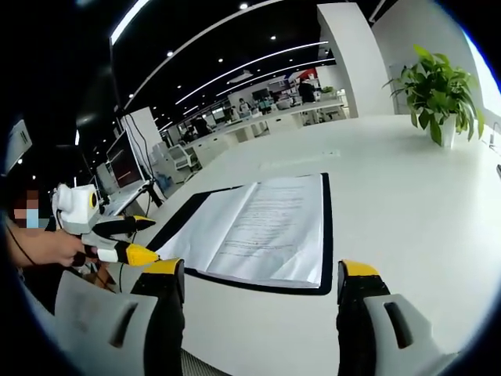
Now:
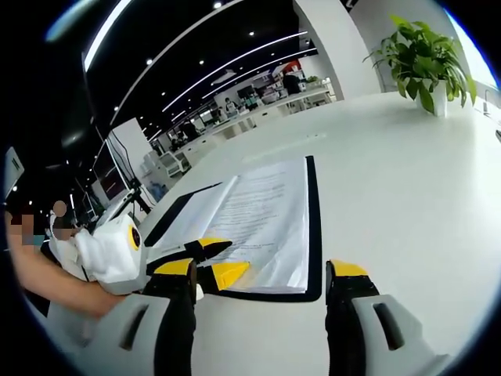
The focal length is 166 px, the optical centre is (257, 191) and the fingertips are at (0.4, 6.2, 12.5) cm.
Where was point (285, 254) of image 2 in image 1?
[304, 255]
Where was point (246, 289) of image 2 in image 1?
[268, 282]
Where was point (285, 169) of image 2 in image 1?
[302, 183]
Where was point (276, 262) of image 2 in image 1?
[296, 260]
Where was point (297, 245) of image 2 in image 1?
[314, 248]
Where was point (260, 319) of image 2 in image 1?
[279, 308]
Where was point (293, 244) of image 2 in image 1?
[311, 247]
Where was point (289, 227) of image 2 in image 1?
[307, 233]
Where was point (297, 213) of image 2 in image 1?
[313, 222]
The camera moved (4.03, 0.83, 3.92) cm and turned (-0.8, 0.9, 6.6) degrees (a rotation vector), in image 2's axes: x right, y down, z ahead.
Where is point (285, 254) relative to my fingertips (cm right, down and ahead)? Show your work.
Match in image 1: (304, 255)
Lens distortion: too large to triangulate
Depth by eye ≈ 17.4 cm
Right of the camera ≈ 3.1 cm
Down from the camera ≈ 7.1 cm
Offset = (right, down, depth) − fingertips = (3.1, 7.1, 17.4) − (0.4, 6.2, 12.5) = (2.7, 0.9, 4.9) cm
Between the fingers? no
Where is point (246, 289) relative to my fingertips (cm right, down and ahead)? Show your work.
Match in image 1: (268, 282)
Lens distortion: too large to triangulate
Depth by eye ≈ 16.3 cm
Right of the camera ≈ -1.2 cm
Down from the camera ≈ 11.0 cm
Offset = (right, down, depth) − fingertips = (-1.2, 11.0, 16.3) − (0.4, 6.2, 12.5) = (-1.6, 4.8, 3.8) cm
Between the fingers? no
